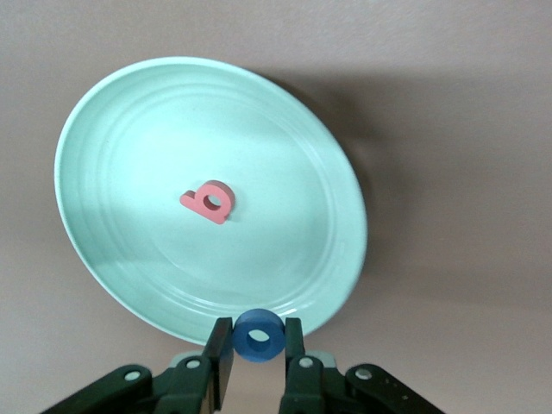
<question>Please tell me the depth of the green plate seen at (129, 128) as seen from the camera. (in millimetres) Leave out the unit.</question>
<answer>202</answer>
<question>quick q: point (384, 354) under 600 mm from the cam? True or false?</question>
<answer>true</answer>
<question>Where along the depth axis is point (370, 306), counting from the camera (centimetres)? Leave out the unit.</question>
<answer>23.8</answer>
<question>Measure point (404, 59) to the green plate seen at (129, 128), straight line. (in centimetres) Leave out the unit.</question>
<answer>16.0</answer>
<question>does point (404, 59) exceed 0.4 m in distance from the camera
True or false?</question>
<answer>false</answer>
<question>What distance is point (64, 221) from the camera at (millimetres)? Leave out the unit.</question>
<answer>221</answer>
